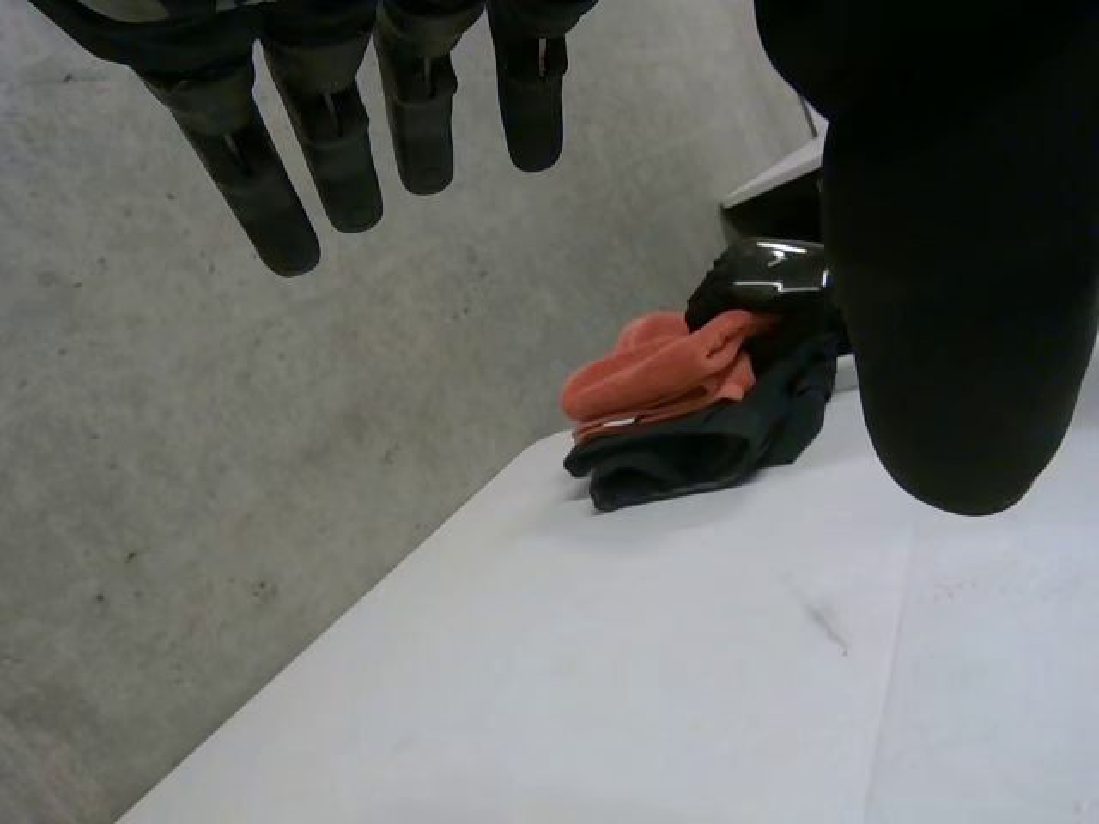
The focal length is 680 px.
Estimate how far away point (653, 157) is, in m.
1.452
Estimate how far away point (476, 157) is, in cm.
101.1
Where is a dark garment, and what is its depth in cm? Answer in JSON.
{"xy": [708, 450], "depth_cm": 55.0}
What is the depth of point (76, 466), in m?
0.548
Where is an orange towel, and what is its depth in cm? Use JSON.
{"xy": [665, 373], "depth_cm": 56.0}
